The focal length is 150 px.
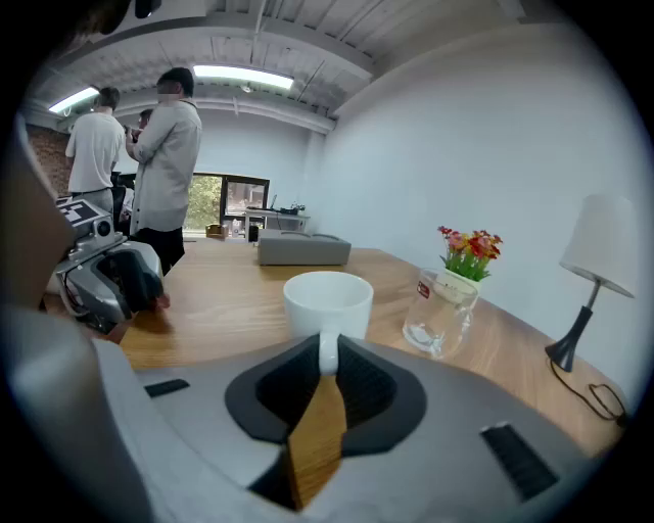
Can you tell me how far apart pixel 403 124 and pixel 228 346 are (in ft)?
5.931

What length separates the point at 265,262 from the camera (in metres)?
0.341

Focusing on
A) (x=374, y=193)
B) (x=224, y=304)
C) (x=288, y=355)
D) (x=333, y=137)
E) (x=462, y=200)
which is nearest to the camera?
(x=288, y=355)

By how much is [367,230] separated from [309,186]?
1978 millimetres

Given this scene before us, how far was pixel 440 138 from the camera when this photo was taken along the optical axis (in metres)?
0.783

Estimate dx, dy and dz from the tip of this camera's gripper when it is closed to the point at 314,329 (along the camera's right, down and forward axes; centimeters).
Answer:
(-0.3, -0.1, 0.3)

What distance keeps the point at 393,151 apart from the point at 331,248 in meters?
1.394

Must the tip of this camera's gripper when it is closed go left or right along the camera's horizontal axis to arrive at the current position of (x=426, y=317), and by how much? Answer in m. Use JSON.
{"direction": "right", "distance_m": 0.132}

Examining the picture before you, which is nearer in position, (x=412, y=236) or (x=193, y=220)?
(x=412, y=236)

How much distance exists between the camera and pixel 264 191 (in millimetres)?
3018

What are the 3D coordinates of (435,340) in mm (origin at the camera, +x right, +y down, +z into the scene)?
(142, 106, 165)

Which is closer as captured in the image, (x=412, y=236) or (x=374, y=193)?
(x=412, y=236)

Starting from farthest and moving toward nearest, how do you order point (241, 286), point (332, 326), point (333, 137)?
point (333, 137)
point (241, 286)
point (332, 326)

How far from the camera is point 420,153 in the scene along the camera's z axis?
3.150 feet

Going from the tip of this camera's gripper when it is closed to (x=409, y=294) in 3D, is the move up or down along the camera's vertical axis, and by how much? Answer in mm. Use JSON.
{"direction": "down", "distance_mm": 30}

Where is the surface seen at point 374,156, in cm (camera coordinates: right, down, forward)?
(49.9, -110.5, 143.5)

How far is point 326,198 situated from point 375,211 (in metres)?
1.196

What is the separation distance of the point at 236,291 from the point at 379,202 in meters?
1.464

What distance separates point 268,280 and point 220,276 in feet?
0.319

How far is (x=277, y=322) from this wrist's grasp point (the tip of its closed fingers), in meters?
0.110

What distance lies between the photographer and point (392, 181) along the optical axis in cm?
124.3

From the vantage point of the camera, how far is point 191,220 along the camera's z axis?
103.02 inches

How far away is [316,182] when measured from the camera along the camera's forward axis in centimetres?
284.5

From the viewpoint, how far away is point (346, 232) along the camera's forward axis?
6.191 ft

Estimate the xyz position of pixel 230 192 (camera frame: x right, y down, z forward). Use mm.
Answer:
(-2024, -1406, 2757)

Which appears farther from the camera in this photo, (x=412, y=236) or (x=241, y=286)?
(x=412, y=236)

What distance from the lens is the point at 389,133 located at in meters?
1.213
